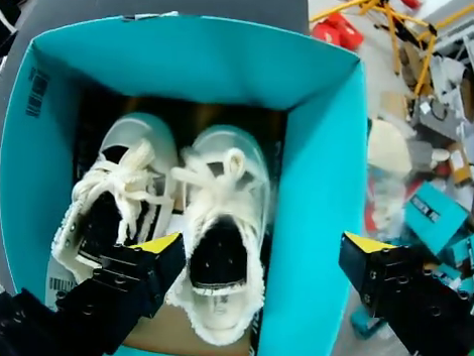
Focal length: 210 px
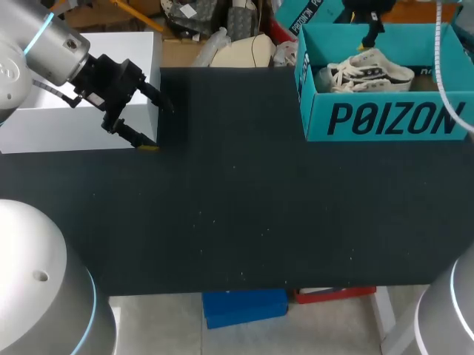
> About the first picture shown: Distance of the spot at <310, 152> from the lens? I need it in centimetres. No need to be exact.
19
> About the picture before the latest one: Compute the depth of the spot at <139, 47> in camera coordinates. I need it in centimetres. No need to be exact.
14
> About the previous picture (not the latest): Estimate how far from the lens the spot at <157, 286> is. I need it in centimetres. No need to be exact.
8
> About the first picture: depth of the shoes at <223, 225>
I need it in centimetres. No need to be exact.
18
